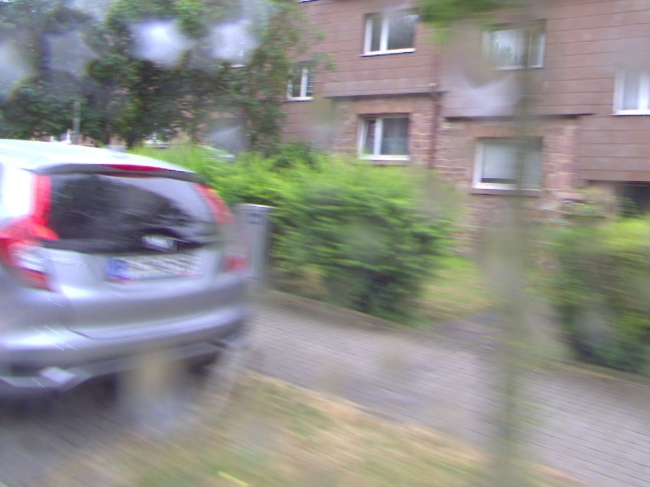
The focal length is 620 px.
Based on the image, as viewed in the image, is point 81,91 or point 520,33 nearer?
point 520,33

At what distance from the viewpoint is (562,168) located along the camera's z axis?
1295 cm

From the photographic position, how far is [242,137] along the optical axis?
13.5 m

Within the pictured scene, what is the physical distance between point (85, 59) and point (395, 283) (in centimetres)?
969

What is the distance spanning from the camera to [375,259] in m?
6.76

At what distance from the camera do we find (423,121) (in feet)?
50.6

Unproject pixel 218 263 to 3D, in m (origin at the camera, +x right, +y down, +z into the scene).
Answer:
(-0.64, 0.12, 4.07)

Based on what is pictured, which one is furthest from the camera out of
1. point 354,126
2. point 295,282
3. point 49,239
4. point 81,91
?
point 354,126

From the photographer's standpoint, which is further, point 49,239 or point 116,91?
point 116,91

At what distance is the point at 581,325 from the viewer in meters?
5.51

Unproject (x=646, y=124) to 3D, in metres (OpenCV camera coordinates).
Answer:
(6.54, -2.33, 11.74)

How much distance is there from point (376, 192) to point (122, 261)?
141 inches

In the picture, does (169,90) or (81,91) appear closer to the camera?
(81,91)

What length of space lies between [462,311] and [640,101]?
7746mm

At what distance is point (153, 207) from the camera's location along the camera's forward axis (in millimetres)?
3848

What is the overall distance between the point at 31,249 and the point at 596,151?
11.7 m

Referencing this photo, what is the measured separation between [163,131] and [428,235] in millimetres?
9760

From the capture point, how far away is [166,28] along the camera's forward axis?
43.9 feet

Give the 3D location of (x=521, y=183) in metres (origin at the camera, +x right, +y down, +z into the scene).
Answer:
(0.80, -0.24, 2.43)

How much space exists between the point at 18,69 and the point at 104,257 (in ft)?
35.4

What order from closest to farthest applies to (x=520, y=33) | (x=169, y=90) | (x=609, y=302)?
(x=520, y=33), (x=609, y=302), (x=169, y=90)

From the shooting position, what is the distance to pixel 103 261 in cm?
368

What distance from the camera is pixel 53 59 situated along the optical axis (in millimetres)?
13196
